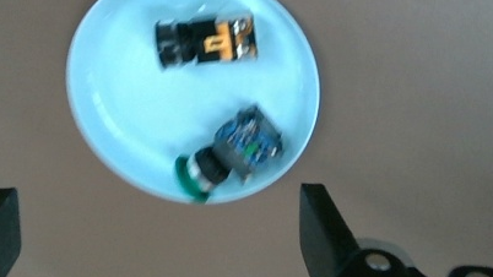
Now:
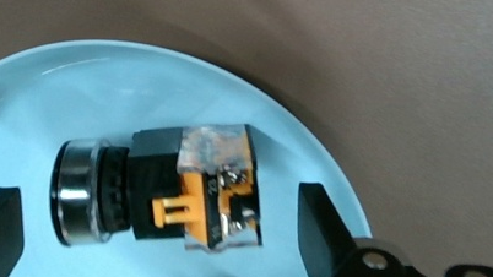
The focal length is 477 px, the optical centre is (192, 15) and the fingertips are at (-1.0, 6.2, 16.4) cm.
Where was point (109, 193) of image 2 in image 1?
[183, 40]
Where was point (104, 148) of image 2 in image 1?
[177, 23]
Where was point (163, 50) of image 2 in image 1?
out of view
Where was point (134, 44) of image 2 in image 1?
out of view
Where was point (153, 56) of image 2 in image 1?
out of view
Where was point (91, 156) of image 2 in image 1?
[172, 26]
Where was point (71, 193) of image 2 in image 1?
[165, 42]
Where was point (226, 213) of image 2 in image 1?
[240, 44]
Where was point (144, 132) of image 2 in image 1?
[196, 17]
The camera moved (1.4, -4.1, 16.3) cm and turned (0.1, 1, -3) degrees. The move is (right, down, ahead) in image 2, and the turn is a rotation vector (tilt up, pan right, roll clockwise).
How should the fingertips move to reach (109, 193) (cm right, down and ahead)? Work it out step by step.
In image 1: (183, 40)
Lens distortion: small
Corrected for the turn = (183, 40) rotated by (-0.1, -1, 3) degrees = (173, 40)
Shift in y = 40 - 193 = -153 px
Pixels from centre = 40 - 15 = 25 px
Depth = (focal length · move down - pixels from centre · move ahead) / shift = (477 · (-4.1) - 25 · 16.3) / (-153) = (-1955.7 - 407.5) / (-153) = -2363.2 / (-153) = 15.4 cm
Right of the camera = (x - centre x) · depth / focal length = (109 - 192) · 15.4 / 477 = -2.7 cm
Down from the camera = (y - centre y) · depth / focal length = (193 - 15) · 15.4 / 477 = 5.7 cm
Offset = (right, down, depth) - fingertips = (-2.7, 5.7, 15.4) - (-1.0, 6.2, 16.4) = (-1.7, -0.5, -1.0) cm
If I closed now, would that point be between the fingertips? yes
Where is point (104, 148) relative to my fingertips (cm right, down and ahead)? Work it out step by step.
In image 1: (177, 23)
Lens distortion: small
Corrected for the turn = (177, 23) rotated by (-0.1, -1, 3) degrees = (168, 23)
Shift in y = 23 - 148 = -125 px
Pixels from centre = 23 - 15 = 8 px
Depth = (focal length · move down - pixels from centre · move ahead) / shift = (477 · (-4.1) - 8 · 16.3) / (-125) = (-1955.7 - 130.4) / (-125) = -2086.1 / (-125) = 16.7 cm
Right of the camera = (x - centre x) · depth / focal length = (104 - 192) · 16.7 / 477 = -3.1 cm
Down from the camera = (y - centre y) · depth / focal length = (148 - 15) · 16.7 / 477 = 4.7 cm
Offset = (right, down, depth) - fingertips = (-3.1, 4.7, 16.7) - (-1.0, 6.2, 16.4) = (-2.1, -1.5, 0.3) cm
If I closed now, would that point be between the fingertips? maybe
